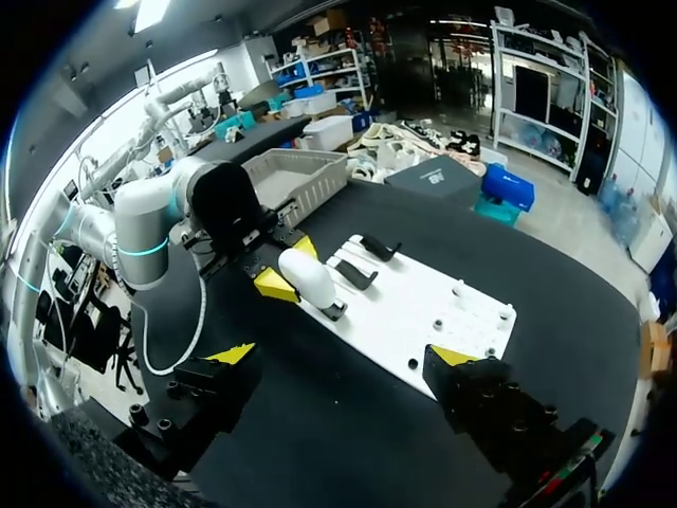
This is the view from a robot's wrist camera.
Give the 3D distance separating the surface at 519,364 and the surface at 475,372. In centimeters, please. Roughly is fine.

Looks like 25 cm.

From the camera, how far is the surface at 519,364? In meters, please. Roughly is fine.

0.20 m, roughly.

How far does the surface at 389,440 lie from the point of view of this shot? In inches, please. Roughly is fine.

Around 8 in.

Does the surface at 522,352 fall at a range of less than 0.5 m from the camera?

yes

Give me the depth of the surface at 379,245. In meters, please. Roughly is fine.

0.34 m from the camera.

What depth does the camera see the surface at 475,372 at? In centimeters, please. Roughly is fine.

Depth: 6 cm.

